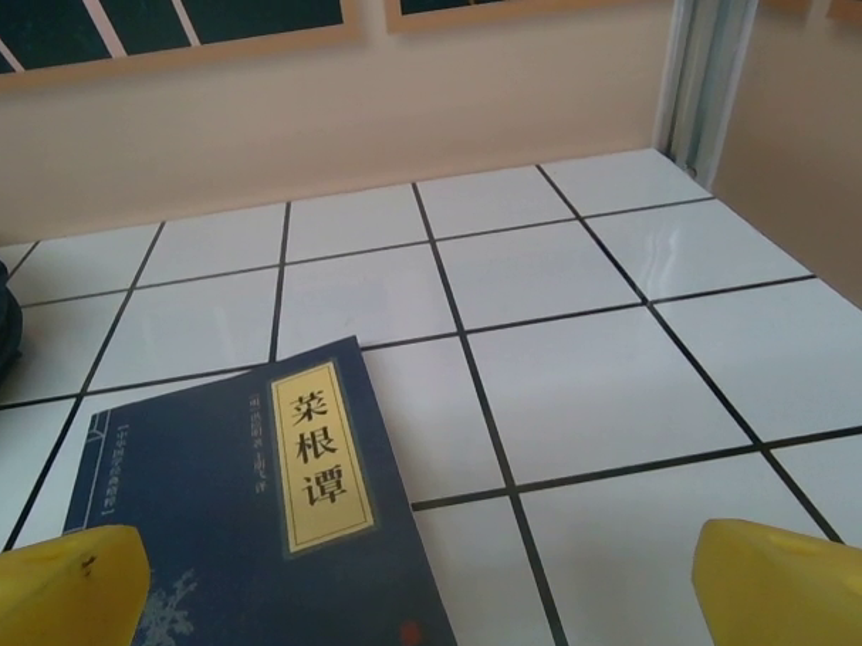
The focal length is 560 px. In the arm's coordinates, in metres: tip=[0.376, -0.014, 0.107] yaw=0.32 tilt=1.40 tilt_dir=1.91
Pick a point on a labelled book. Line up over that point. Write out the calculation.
Labelled book: at (264, 568)
Going straight down, the gripper lands: below the picture
Offset right in the picture ≈ -0.062 m
Offset up in the picture ≈ 0.055 m
Picture right, in the arm's axes = (cos(yaw), sin(yaw)) = (cos(0.32), sin(0.32)) = (0.949, 0.315)
Picture up, in the arm's axes = (-sin(yaw), cos(yaw)) = (-0.315, 0.949)
Move = offset right × picture right + offset up × picture up = -0.062 × (0.949, 0.315) + 0.055 × (-0.315, 0.949) = (-0.076, 0.033) m
Goal = tip + move = (0.376, -0.014) + (-0.076, 0.033) = (0.300, 0.019) m
Length of the move = √((-0.076)² + 0.033²) = 0.083 m
Lined up to begin with (within 0.02 m)? 0.083 ≥ 0.02, so no
